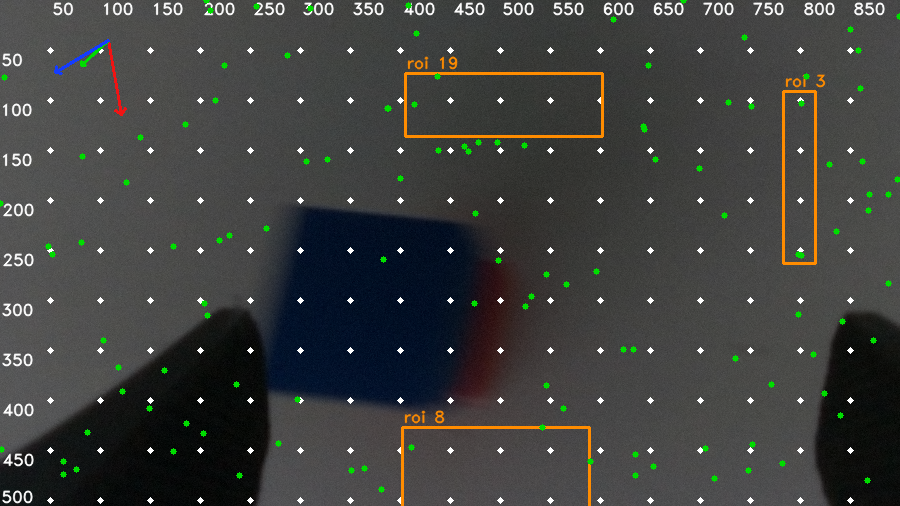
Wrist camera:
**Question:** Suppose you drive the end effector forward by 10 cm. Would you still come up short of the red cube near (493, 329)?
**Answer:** yes

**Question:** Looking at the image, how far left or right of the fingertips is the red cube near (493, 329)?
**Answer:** left: 0.7 cm

